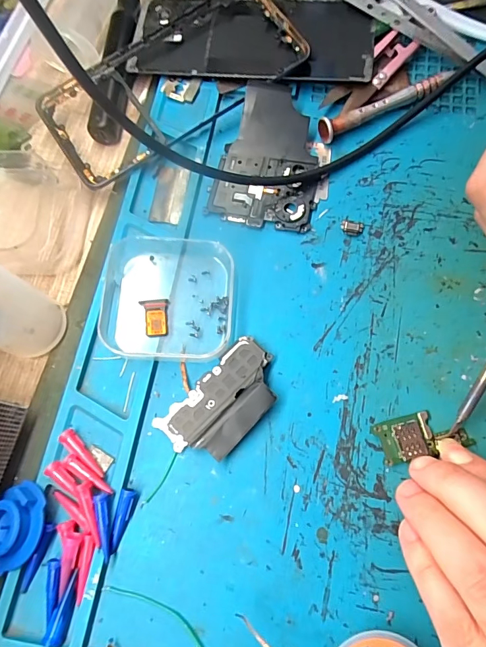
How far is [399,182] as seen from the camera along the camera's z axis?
0.225 metres

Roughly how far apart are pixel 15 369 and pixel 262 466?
0.460 ft

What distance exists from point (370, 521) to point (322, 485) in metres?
0.026

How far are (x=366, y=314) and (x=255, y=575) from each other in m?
0.133

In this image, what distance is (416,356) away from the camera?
0.193 metres

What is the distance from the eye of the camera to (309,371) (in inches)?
7.77

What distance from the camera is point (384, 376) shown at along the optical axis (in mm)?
192

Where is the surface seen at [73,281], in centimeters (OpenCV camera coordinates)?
(-9.4, -2.3, 23.5)

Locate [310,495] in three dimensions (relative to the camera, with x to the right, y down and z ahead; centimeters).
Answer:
(3.2, 7.9, 17.8)

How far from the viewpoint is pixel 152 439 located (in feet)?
0.640

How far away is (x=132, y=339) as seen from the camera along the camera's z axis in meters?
0.207

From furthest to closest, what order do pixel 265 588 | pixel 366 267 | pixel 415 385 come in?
pixel 366 267, pixel 415 385, pixel 265 588

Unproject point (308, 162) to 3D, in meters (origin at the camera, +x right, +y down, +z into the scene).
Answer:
(0.040, -0.095, 0.235)

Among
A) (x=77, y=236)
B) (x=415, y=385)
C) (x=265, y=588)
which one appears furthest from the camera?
(x=77, y=236)

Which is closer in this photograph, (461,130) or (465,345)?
(465,345)

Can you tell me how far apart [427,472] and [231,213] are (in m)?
0.166

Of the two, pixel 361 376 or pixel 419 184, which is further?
pixel 419 184

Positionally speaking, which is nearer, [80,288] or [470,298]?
[470,298]

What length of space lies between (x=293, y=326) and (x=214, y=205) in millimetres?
84

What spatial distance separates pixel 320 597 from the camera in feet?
0.540

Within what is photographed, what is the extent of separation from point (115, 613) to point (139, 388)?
9.7 cm

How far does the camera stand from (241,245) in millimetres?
225

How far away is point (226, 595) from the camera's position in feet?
0.553
